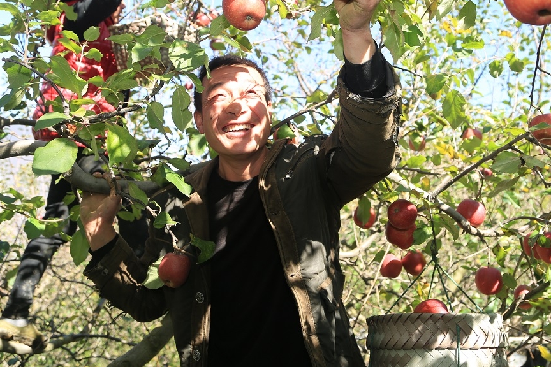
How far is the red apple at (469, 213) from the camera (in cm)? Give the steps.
Endpoints: (461, 201), (483, 222)
Real size ~ 13.3 cm
Apparent size = sqrt((483 - 461)**2 + (222 - 201)**2) = 30 px
Focal length ~ 560 px
Distance = focal length * real size / apparent size = 560 * 13.3 / 30 = 248.3 cm
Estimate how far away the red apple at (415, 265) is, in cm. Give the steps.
Endpoints: (422, 252), (406, 272)
Real size ~ 12.2 cm
Apparent size = sqrt((422 - 406)**2 + (272 - 252)**2) = 26 px
Distance = focal length * real size / apparent size = 560 * 12.2 / 26 = 262.8 cm
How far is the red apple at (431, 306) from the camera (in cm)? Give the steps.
Endpoints: (413, 310), (448, 310)
Real size ~ 13.4 cm
Apparent size = 448 - 413 = 35 px
Distance = focal length * real size / apparent size = 560 * 13.4 / 35 = 214.4 cm
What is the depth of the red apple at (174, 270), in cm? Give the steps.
Endpoints: (173, 252), (173, 288)
Real size ~ 11.5 cm
Apparent size = 288 - 252 = 36 px
Distance = focal length * real size / apparent size = 560 * 11.5 / 36 = 178.9 cm
